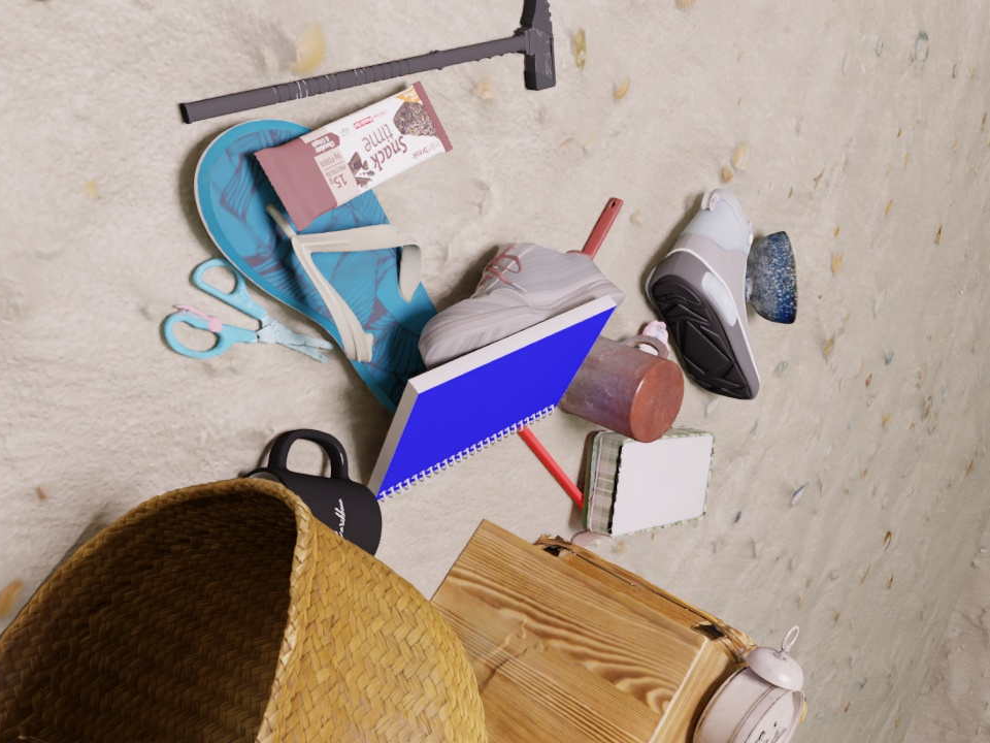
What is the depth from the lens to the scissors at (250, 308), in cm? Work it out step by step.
Edges: (198, 264), (323, 362)
Physical size parallel to the image plane ≈ 11.4 cm
Apparent size = √((323 - 198)² + (362 - 264)²) = 159 px
Focal length ≈ 950 px
Distance from the camera = focal length × physical size / apparent size = 950 × 11.4 / 159 = 68.1 cm
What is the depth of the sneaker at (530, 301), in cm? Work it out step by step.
Edges: (418, 350), (612, 282)
Physical size parallel to the image plane ≈ 17.7 cm
Apparent size = √((612 - 418)² + (350 - 282)²) = 206 px
Distance from the camera = focal length × physical size / apparent size = 950 × 17.7 / 206 = 81.6 cm
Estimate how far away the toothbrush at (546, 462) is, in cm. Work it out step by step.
Edges: (520, 427), (583, 505)
Physical size parallel to the image plane ≈ 10.5 cm
Apparent size = √((583 - 520)² + (505 - 427)²) = 100 px
Distance from the camera = focal length × physical size / apparent size = 950 × 10.5 / 100 = 99.8 cm
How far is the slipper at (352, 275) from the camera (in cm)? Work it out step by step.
Edges: (202, 152), (423, 368)
Physical size parallel to the image plane ≈ 23.0 cm
Apparent size = √((423 - 202)² + (368 - 152)²) = 309 px
Distance from the camera = focal length × physical size / apparent size = 950 × 23.0 / 309 = 70.7 cm
